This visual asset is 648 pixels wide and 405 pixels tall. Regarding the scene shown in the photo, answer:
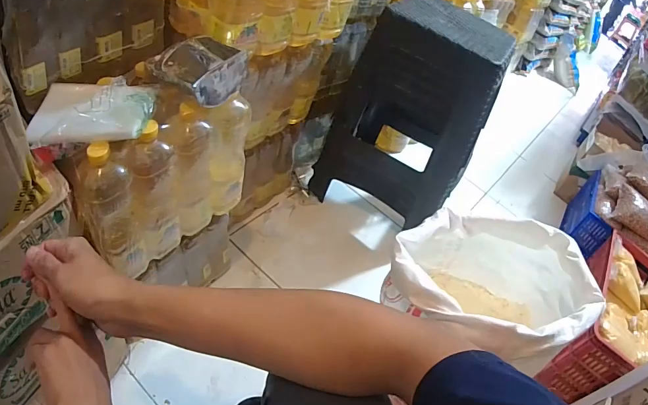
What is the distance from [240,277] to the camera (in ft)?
3.114

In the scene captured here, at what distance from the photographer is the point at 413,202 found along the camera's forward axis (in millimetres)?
980

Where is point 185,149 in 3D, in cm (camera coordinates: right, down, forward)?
(-19.9, -7.7, 54.9)

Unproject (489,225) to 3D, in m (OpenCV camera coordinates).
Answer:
(0.288, 0.037, 0.664)

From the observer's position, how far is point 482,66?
0.735 metres

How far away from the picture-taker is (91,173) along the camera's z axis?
0.447 metres

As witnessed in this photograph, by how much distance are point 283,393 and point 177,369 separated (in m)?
0.559

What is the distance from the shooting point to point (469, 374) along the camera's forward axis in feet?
0.790

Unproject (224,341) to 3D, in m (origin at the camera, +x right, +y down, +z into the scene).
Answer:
(-0.082, 0.107, 0.303)

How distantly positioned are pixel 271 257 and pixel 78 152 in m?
0.596

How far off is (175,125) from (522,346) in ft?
1.818

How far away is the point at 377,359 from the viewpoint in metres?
0.280

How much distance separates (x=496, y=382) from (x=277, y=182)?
90.2 cm

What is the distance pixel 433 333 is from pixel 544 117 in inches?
79.87

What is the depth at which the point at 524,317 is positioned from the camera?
749 millimetres

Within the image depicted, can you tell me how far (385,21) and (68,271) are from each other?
73.2 centimetres

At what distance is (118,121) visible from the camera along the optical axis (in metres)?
0.453

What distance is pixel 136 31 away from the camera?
0.558 m
